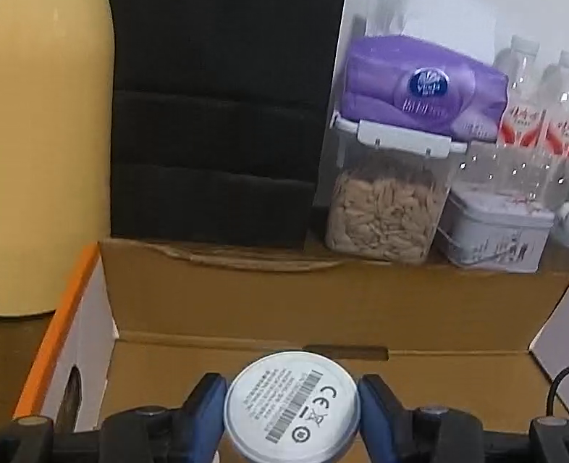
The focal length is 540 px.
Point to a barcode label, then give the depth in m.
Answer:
(292,414), 0.135 m

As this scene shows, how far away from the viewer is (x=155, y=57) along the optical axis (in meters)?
0.419

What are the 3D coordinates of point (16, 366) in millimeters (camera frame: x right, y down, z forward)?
(-163, 80, 293)

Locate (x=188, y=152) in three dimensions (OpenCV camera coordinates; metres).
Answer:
(-0.081, -0.067, 0.451)

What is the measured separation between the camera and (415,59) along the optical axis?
0.418 meters

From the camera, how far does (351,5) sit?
1.678ft

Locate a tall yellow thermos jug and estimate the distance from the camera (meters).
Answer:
[22,80], 0.278 meters

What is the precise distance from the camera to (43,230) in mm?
321

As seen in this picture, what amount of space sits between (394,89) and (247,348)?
0.771ft

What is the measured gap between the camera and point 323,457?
0.123 m

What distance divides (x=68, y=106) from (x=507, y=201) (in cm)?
41.2

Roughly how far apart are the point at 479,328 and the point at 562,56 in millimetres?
363

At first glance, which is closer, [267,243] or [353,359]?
[353,359]

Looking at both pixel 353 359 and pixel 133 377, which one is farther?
pixel 353 359

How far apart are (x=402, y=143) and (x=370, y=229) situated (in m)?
0.086

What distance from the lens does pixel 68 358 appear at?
22.4 centimetres

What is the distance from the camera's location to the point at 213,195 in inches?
18.31

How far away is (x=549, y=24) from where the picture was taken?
53.4 cm

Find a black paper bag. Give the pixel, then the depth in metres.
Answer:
(224, 59), 0.423 metres

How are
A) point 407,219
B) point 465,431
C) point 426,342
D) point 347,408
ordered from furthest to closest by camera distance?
point 407,219
point 426,342
point 347,408
point 465,431

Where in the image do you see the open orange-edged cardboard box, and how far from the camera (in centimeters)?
[443, 306], 34.7 centimeters
